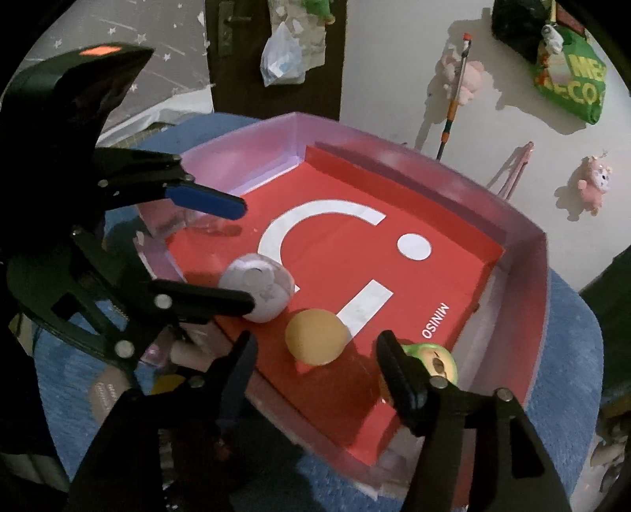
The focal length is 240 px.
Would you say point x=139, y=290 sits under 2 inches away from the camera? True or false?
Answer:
false
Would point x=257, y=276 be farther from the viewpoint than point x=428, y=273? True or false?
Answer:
false
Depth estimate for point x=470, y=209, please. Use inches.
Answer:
Roughly 7.5 inches from the viewpoint.
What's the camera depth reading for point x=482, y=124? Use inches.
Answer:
Roughly 29.5 inches from the viewpoint.
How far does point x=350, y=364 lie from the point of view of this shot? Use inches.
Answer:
I'd say 5.9 inches.
